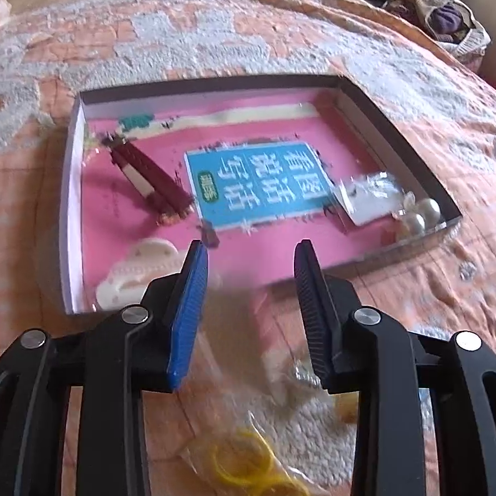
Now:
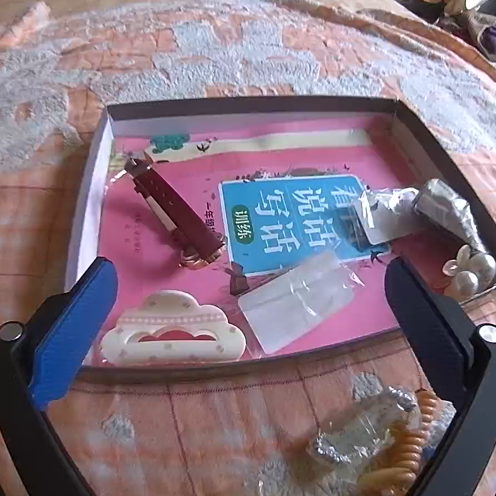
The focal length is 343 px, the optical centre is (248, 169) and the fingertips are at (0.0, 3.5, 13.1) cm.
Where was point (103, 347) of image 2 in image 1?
[97, 296]
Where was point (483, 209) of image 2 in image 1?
[425, 168]
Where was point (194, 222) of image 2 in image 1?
[168, 184]
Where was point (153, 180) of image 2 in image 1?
[130, 150]
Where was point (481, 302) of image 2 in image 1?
[428, 246]
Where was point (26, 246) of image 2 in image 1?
[14, 222]
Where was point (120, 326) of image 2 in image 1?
[111, 276]
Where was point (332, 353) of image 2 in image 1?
[296, 291]
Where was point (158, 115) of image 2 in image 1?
[125, 98]
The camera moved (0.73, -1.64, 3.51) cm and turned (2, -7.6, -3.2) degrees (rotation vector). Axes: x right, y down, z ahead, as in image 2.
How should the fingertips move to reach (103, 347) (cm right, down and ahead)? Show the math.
Match in image 1: (97, 296)
Lens distortion: too large to triangulate
Estimated depth ≈ 14.9 cm
Right of the camera ≈ -7.5 cm
Down from the camera ≈ 9.2 cm
Offset = (right, down, depth) − fingertips = (-7.5, 9.2, 14.9) − (0.0, 3.5, 13.1) = (-7.5, 5.7, 1.8) cm
Would closing now pinch that exact spot? no
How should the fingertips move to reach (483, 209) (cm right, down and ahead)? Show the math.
Match in image 1: (425, 168)
Lens distortion: too large to triangulate
Estimated depth ≈ 23.2 cm
Right of the camera ≈ 19.3 cm
Down from the camera ≈ 3.3 cm
Offset = (right, down, depth) − fingertips = (19.3, 3.3, 23.2) − (0.0, 3.5, 13.1) = (19.3, -0.2, 10.1) cm
Would closing now pinch that exact spot? no
